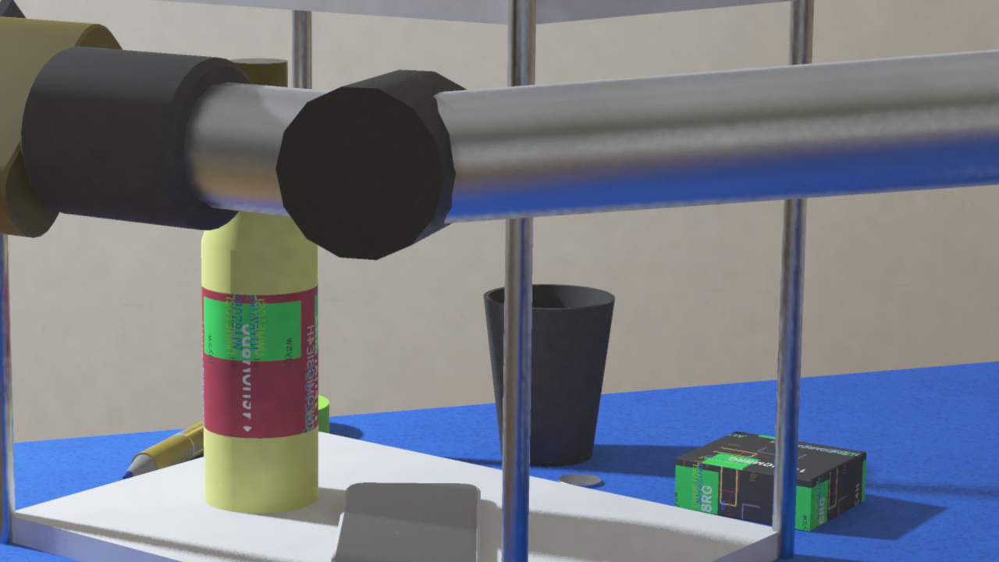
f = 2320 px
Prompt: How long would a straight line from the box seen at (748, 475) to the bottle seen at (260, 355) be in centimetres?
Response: 27 centimeters

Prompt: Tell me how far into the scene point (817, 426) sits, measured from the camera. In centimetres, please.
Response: 145 centimeters

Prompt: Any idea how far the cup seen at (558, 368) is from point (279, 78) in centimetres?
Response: 26 centimeters

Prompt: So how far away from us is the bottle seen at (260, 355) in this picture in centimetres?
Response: 118 centimeters

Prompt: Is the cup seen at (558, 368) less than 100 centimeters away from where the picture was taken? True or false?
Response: false

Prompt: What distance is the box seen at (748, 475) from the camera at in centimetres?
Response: 124 centimeters

